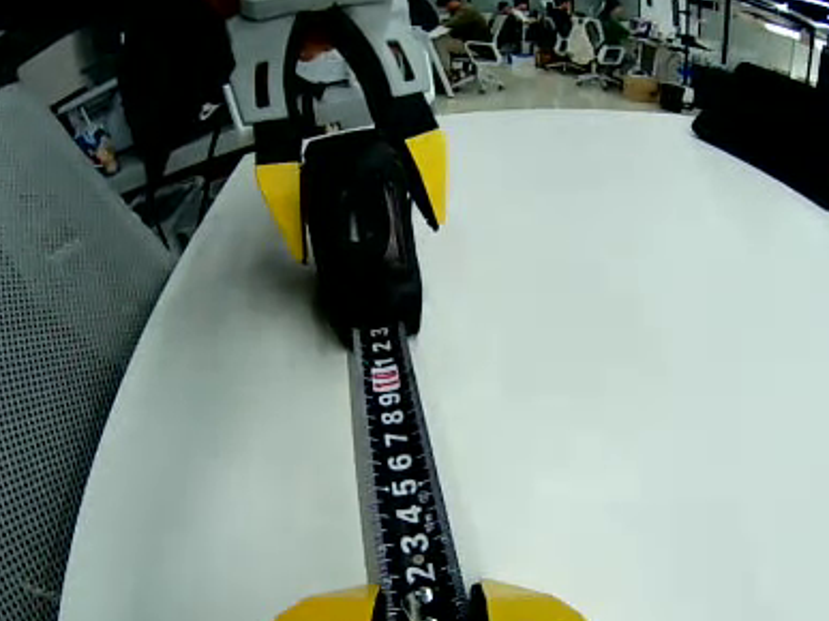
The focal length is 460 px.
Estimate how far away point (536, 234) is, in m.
0.27
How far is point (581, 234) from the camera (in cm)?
26.4
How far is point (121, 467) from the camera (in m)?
0.17
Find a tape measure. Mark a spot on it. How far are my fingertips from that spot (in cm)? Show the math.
Where the fingertips would meet: at (428, 583), depth ≈ 12.5 cm
Tape measure: at (410, 542), depth ≈ 13.2 cm
Ahead = object depth − fingertip depth = 13.2 − 12.5 = 0.7 cm
Right of the fingertips ≈ -0.6 cm
Down from the fingertips ≈ -1.1 cm
Distance = √(ahead² + right² + down²) = √(0.7² + (-0.6)² + (-1.1)²) = 1.4 cm
